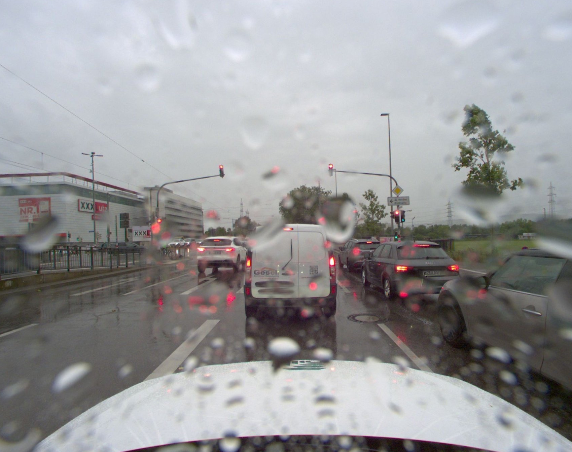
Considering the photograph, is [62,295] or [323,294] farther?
[62,295]

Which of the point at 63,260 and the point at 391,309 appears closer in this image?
the point at 391,309

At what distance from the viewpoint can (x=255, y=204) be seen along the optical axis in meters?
5.92

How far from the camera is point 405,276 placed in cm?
732

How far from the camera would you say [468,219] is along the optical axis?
21350 mm

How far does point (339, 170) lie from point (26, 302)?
18.9 m

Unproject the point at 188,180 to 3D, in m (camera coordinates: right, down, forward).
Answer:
(-6.84, -3.15, 23.47)

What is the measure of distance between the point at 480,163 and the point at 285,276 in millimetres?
15529

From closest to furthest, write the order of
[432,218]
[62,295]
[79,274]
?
[62,295], [79,274], [432,218]

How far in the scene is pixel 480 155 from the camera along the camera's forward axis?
55.2ft

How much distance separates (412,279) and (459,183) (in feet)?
56.3

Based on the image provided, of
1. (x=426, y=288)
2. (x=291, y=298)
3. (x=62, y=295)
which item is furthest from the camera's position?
(x=62, y=295)

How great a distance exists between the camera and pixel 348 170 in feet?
77.0

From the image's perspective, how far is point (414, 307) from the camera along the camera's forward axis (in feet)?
23.1

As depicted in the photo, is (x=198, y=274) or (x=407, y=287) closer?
(x=407, y=287)

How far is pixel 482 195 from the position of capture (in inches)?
633

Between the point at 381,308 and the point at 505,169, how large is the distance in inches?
474

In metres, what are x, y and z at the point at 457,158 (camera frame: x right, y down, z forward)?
(9.08, -3.50, 17.08)

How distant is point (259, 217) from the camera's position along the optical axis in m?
5.95

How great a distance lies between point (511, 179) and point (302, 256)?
567 inches

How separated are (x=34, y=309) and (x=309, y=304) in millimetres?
9893

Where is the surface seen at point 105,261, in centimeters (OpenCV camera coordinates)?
(-807, 159, 1487)

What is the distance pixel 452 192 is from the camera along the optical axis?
21.6 m
